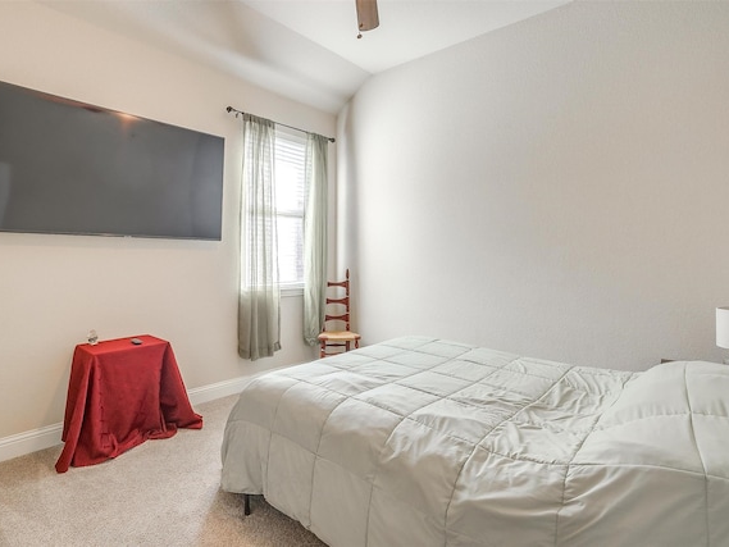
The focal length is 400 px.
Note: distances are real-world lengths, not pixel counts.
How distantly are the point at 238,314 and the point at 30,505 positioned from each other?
1.83m

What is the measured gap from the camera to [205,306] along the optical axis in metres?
3.22

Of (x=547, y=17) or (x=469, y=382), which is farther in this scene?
(x=547, y=17)

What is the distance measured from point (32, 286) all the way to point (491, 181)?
3234 millimetres

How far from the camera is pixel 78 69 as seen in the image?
2479mm

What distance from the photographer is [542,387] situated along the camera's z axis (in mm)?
1752

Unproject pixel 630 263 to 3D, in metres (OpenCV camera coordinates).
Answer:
(1.71, -0.07, 2.62)

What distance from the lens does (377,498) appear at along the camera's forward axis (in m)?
1.26

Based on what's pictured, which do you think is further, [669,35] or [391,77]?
[391,77]

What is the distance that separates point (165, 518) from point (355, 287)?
8.89 feet

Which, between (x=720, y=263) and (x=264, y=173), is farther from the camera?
(x=264, y=173)

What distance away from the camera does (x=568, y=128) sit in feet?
9.27

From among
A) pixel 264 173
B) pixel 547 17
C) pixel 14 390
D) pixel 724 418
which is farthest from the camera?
pixel 264 173

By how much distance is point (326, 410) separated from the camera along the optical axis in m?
1.51

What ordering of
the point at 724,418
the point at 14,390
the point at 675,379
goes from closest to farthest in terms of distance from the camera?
the point at 724,418
the point at 675,379
the point at 14,390

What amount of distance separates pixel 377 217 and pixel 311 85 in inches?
54.5

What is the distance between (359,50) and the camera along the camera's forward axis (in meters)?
3.45

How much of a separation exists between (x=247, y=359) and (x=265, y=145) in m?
1.91

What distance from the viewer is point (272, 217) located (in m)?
3.57

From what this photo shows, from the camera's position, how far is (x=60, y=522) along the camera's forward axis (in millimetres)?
1723

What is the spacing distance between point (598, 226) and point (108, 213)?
10.7 ft

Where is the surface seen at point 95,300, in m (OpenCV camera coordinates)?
(-1.79, 0.18, 2.59)

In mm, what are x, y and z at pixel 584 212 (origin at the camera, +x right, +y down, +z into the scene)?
(1512, -423, 2781)
